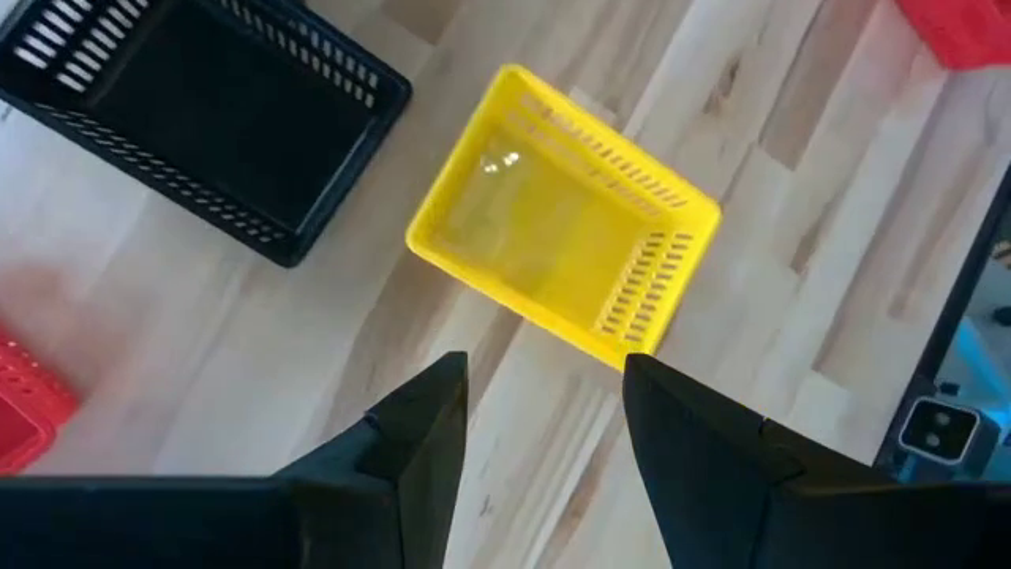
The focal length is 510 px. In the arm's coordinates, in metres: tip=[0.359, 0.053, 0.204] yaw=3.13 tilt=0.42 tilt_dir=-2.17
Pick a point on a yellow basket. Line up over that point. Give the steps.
Yellow basket: pixel (559, 220)
Going straight down, the gripper lands at: (444, 318)
Error right in the picture: about 0.076 m
Error up in the picture: about 0.064 m
Picture right, in the arm's axes = (cos(yaw), sin(yaw)) = (cos(3.13), sin(3.13)) = (-1.000, 0.012)
Picture up, in the arm's axes = (-sin(yaw), cos(yaw)) = (-0.012, -1.000)
Move = error right * picture right + error up * picture up = 0.076 * (-1.000, 0.012) + 0.064 * (-0.012, -1.000) = (-0.077, -0.063) m
New position = tip + move = (0.359, 0.053) + (-0.077, -0.063) = (0.282, -0.010) m
Distance to move = sqrt((-0.077)^2 + (-0.063)^2) = 0.099 m
Lined up before the move (within 0.02 m)? 0.099 >= 0.02, so no
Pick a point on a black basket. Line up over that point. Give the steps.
Black basket: pixel (215, 94)
Going straight down, the gripper lands at: (444, 318)
Error right in the picture: about -0.128 m
Error up in the picture: about 0.129 m
Picture right, in the arm's axes = (cos(yaw), sin(yaw)) = (cos(3.13), sin(3.13)) = (-1.000, 0.012)
Picture up, in the arm's axes = (-sin(yaw), cos(yaw)) = (-0.012, -1.000)
Move = error right * picture right + error up * picture up = -0.128 * (-1.000, 0.012) + 0.129 * (-0.012, -1.000) = (0.126, -0.131) m
New position = tip + move = (0.359, 0.053) + (0.126, -0.131) = (0.485, -0.078) m
Distance to move = sqrt(0.126^2 + (-0.131)^2) = 0.182 m
Lined up before the move (within 0.02 m)? 0.182 >= 0.02, so no
